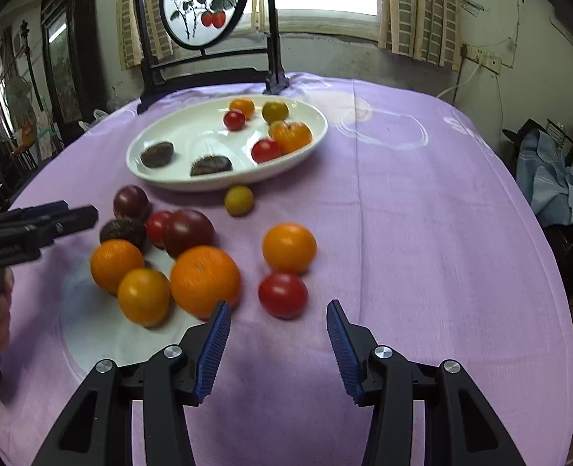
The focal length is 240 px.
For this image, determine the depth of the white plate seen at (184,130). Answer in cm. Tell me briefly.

Around 32.8 cm.

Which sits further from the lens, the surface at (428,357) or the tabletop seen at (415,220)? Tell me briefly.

I'd go with the tabletop seen at (415,220).

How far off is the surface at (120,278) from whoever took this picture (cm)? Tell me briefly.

Approximately 13.9 cm.

